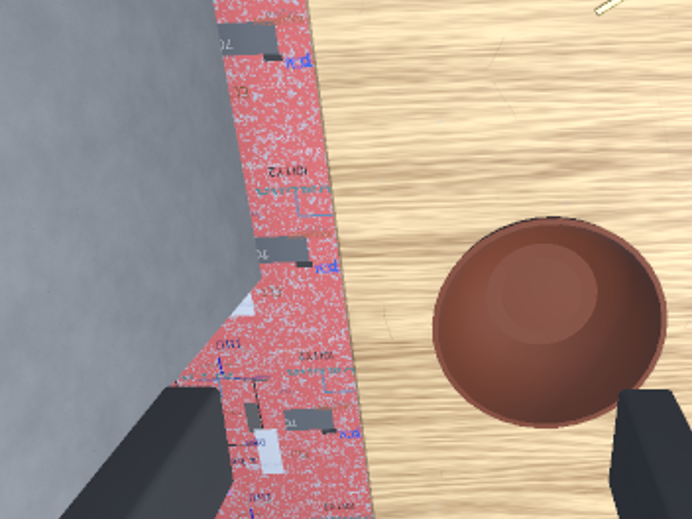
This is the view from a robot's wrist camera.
As the crow flies, the spot at (107, 246) to the bowl located at (549, 323) is 55cm.
As the crow flies, the spot at (415, 289) to the spot at (400, 34) is 14cm.
As the crow flies, the spot at (122, 252) to the spot at (643, 168) is 62cm.
